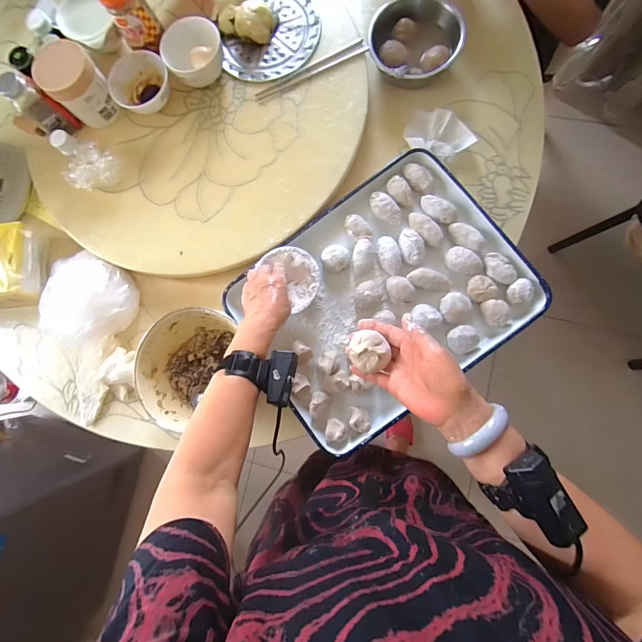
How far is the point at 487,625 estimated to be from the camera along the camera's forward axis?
22.1 cm

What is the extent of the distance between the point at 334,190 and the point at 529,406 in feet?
4.258

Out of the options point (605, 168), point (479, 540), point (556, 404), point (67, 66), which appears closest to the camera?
point (479, 540)

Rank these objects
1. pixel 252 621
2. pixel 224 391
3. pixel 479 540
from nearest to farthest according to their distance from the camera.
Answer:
pixel 252 621, pixel 479 540, pixel 224 391

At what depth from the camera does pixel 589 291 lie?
1.301 m

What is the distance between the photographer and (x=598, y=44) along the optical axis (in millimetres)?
1181

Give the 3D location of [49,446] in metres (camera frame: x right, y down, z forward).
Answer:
(-1.208, 0.557, 1.492)

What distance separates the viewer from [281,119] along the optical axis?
62.0cm

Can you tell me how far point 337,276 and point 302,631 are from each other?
48.5 cm

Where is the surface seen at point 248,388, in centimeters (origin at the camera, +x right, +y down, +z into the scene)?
(-9.1, 8.2, 42.1)

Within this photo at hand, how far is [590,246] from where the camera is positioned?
1237 millimetres

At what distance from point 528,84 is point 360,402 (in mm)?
659

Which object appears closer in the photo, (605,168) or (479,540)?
(479,540)

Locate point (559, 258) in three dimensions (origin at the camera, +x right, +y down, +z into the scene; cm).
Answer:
(95.3, -25.4, 137.4)

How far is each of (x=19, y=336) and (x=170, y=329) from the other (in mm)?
357

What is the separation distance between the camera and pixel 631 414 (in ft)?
4.197

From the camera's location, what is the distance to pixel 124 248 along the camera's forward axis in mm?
631

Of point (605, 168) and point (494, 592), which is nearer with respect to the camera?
point (494, 592)

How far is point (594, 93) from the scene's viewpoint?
1.335 meters

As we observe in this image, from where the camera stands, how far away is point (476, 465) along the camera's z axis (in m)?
0.353

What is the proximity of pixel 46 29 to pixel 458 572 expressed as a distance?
1.003 meters

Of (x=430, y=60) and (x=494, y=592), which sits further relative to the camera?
(x=430, y=60)

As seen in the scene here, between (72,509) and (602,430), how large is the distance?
194.4 cm
